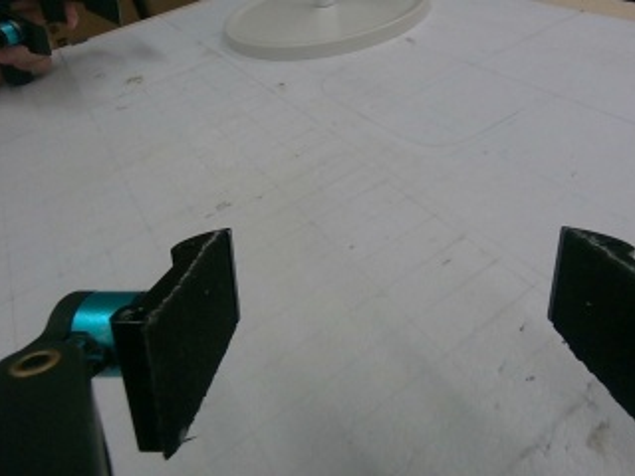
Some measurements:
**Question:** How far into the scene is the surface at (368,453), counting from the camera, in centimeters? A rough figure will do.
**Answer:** Estimated at 14 cm.

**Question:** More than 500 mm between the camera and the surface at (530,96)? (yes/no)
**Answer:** No.

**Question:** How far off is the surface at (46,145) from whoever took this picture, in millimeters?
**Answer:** Approximately 343 mm.

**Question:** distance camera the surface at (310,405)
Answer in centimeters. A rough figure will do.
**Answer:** It's about 15 cm away.

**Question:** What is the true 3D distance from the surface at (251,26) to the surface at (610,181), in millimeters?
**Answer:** Straight line: 359 mm.

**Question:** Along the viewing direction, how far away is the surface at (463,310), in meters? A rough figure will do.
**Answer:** It's 0.16 m away.

